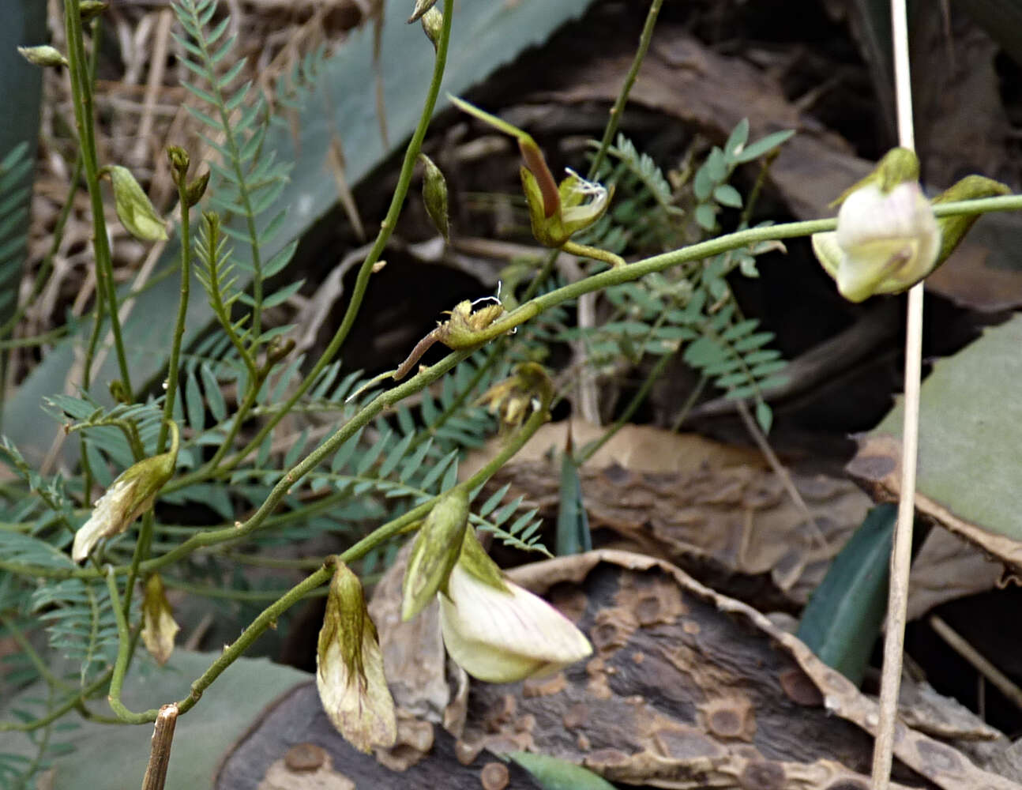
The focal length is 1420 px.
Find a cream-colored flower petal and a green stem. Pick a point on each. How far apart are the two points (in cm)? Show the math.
Cream-colored flower petal: at (505, 630), depth ≈ 16.9 cm
Green stem: at (181, 317), depth ≈ 20.5 cm
Difference in the image plane ≈ 6.1 cm
Depth difference = 20.5 − 16.9 = 3.6 cm
Total distance = √(difference in the image plane² + depth difference²) = √(6.1² + 3.6²) = 7.1 cm
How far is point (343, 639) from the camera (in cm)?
18.0
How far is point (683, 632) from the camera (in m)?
0.268
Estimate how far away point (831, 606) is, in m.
0.274
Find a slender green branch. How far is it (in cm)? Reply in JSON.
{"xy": [357, 554], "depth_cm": 18.3}
